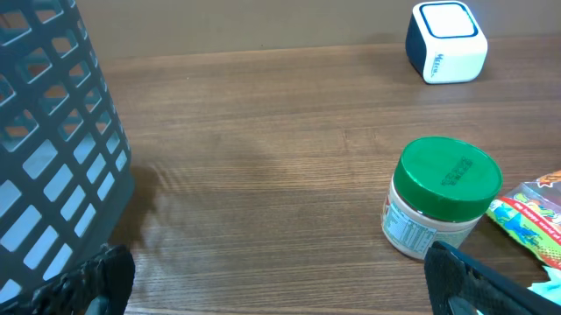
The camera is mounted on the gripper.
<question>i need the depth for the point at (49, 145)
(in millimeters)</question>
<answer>Somewhere near 199 millimeters.</answer>
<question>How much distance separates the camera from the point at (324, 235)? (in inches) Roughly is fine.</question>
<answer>10 inches or so.</answer>
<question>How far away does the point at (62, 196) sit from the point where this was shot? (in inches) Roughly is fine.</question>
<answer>Close to 8 inches.</answer>
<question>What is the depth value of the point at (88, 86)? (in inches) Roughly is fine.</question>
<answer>Roughly 9 inches.</answer>
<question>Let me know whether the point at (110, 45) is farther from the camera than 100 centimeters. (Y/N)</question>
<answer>N</answer>
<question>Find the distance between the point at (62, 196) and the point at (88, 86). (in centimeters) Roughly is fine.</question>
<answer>They're about 9 centimeters apart.</answer>
